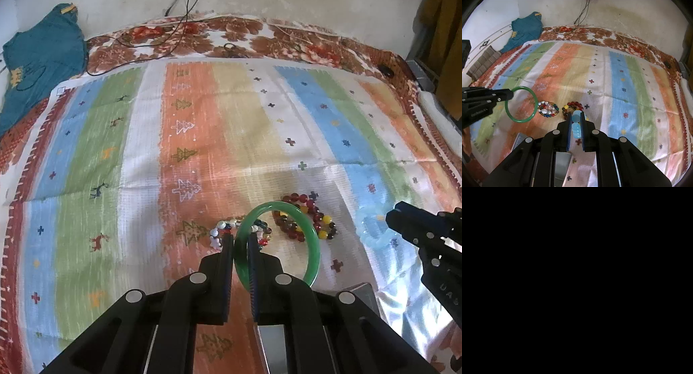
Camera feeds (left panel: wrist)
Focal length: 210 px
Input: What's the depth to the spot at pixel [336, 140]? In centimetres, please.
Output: Roughly 38.3 centimetres.
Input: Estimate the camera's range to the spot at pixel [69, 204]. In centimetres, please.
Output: I'd say 25.7 centimetres.
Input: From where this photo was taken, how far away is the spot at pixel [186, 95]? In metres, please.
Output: It's about 0.412 metres away.
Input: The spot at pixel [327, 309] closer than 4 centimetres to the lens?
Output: No.
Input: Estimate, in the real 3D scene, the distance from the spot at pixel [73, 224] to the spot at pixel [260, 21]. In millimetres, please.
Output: The distance is about 904 millimetres.
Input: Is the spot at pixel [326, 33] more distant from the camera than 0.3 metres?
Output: Yes.
